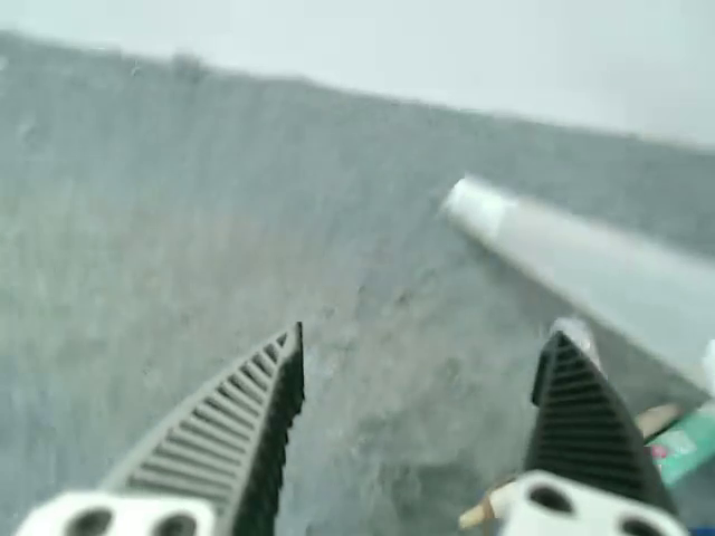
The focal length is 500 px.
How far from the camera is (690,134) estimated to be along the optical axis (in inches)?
18.00

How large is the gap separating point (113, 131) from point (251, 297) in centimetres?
22.0

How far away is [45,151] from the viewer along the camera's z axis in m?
0.387

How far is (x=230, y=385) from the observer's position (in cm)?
10.7

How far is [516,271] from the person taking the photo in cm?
31.2

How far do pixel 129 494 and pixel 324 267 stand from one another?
0.814ft

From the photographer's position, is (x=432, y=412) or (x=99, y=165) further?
(x=99, y=165)

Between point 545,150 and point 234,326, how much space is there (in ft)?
1.029

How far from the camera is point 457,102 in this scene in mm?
485

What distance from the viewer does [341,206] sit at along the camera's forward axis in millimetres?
367

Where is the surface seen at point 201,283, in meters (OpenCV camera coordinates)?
(-0.093, 0.006, 0.303)

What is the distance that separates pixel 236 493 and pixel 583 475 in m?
0.055

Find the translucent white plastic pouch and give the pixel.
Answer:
(603, 262)

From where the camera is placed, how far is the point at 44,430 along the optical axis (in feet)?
0.770

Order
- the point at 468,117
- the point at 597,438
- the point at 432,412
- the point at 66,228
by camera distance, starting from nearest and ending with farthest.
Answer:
the point at 597,438, the point at 432,412, the point at 66,228, the point at 468,117

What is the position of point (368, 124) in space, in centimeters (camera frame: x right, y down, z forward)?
(1.0, -13.2, 44.7)

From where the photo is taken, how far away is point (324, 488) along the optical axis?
0.220 meters

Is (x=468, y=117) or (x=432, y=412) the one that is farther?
(x=468, y=117)
